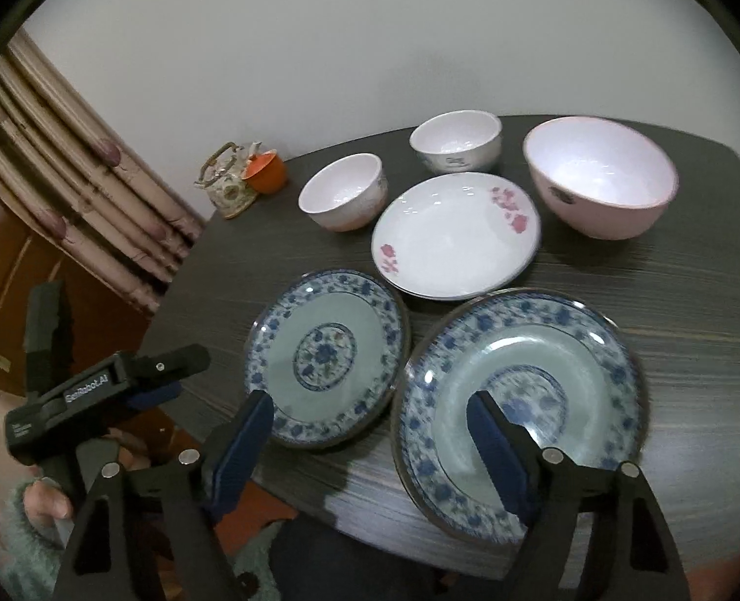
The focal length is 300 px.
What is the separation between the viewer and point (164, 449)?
1.00m

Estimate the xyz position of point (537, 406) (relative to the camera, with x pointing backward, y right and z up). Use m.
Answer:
(-0.186, 0.122, -0.076)

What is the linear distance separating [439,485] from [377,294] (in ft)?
0.59

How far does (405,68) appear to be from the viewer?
15.20 inches

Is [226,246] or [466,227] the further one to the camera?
[226,246]

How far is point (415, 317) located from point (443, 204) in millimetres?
141

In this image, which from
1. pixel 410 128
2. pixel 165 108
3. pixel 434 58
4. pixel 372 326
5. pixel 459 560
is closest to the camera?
pixel 459 560

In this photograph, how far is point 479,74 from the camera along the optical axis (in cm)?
35.2

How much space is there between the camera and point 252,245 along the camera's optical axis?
0.49 m

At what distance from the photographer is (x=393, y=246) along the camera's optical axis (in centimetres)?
32.0

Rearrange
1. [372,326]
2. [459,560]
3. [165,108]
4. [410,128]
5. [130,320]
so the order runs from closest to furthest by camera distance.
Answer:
[459,560], [372,326], [410,128], [165,108], [130,320]

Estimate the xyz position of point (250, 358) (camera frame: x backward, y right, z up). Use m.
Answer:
(-0.321, -0.136, -0.065)

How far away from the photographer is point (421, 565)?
0.17 metres

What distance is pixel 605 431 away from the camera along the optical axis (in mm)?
148

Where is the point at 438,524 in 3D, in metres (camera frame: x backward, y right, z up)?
(-0.156, 0.045, -0.147)

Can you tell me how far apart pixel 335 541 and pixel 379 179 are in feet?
1.22

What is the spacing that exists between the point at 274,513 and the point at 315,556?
2.663 ft

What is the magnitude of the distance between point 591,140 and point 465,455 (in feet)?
1.07

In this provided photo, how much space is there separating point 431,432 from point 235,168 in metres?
0.60

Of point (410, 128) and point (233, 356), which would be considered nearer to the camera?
point (233, 356)

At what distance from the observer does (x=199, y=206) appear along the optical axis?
932 mm

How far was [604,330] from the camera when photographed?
177 millimetres
